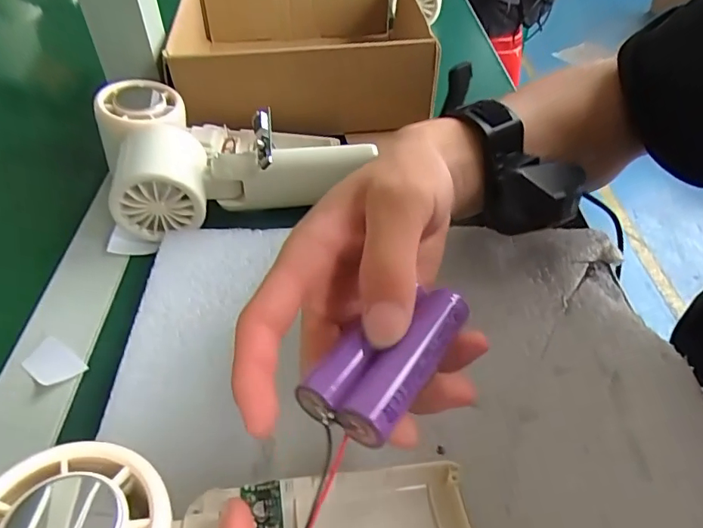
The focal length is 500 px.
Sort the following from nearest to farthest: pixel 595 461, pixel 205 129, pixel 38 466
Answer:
pixel 38 466 < pixel 595 461 < pixel 205 129

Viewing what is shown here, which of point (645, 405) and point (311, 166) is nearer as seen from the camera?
point (645, 405)

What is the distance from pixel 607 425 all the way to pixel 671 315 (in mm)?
1216

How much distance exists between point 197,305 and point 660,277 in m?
1.401

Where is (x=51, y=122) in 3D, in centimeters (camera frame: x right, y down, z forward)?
(-62.4, -29.4, 103.9)

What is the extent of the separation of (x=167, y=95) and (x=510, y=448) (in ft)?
1.010

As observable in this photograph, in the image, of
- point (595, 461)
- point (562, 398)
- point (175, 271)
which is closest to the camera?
point (595, 461)

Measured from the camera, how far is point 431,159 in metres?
0.214

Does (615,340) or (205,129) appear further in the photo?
(205,129)

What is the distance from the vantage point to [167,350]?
251mm

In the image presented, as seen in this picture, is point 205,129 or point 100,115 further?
point 205,129

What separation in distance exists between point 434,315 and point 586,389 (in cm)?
10.6

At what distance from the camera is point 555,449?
8.65 inches

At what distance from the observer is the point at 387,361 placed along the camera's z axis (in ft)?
0.560

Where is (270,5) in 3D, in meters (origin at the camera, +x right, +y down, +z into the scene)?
(-0.096, -0.304, 0.587)

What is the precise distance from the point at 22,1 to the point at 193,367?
762mm

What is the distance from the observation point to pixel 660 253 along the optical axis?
1398mm

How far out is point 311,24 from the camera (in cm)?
63.0

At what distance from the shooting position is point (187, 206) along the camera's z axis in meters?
0.304

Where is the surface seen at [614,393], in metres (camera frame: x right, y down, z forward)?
(0.126, 0.062, 0.240)

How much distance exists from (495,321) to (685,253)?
1.421 m

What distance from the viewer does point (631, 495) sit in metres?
0.206

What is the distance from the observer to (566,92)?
324 millimetres
